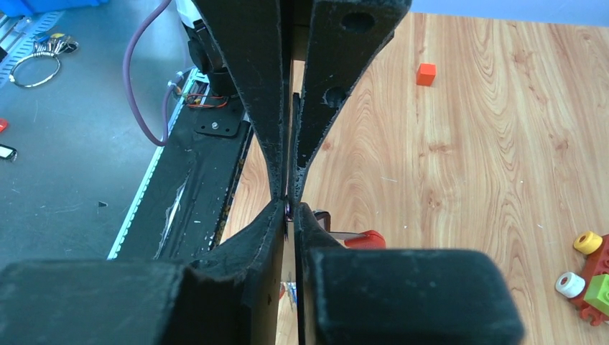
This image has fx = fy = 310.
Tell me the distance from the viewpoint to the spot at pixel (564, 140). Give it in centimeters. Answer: 46.1 cm
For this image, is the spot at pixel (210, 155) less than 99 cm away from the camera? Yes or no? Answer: Yes
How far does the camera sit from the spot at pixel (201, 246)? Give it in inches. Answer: 15.9 in
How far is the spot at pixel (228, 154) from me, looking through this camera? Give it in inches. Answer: 18.4 in
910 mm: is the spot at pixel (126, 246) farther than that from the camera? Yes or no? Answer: No
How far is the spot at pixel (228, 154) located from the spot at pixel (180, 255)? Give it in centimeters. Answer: 15.9 cm
